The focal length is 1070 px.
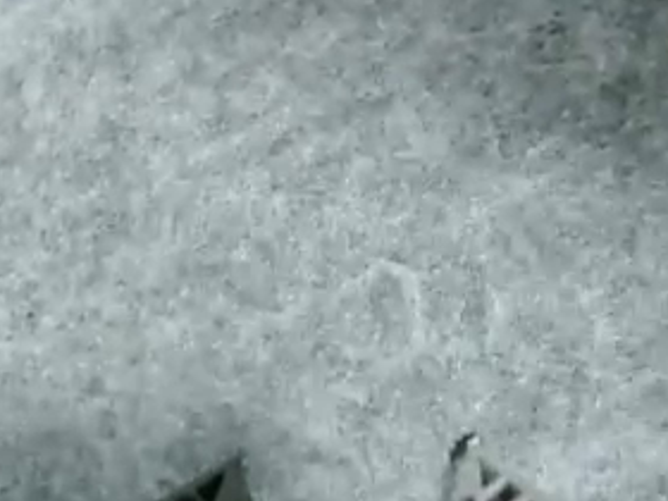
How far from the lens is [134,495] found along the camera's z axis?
0.570ft

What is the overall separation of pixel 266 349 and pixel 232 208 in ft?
0.085

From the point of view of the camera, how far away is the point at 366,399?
0.564 feet

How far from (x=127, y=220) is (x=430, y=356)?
0.193ft

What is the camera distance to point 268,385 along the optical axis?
0.576 ft

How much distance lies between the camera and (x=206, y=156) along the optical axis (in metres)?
0.190

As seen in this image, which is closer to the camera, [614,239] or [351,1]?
[614,239]

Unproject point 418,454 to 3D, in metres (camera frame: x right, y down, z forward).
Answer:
(0.013, 0.032, 0.168)

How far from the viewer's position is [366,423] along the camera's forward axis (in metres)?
0.171

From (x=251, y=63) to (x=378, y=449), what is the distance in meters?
0.073

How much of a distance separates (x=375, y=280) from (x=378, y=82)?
3.6 cm

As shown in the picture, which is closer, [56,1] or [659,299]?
[659,299]

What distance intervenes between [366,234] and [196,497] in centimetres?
6.6

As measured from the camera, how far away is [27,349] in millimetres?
185

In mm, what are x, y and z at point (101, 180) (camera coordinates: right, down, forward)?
(-41, -12, 192)

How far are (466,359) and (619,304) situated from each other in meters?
0.025

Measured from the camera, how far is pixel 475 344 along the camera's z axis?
17.2 centimetres

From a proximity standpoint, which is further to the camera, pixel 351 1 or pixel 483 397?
pixel 351 1

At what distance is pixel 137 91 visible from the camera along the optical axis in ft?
0.646

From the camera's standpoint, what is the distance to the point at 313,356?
0.176 m

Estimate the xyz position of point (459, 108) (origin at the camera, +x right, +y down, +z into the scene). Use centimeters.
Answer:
(2.1, -2.4, 18.6)
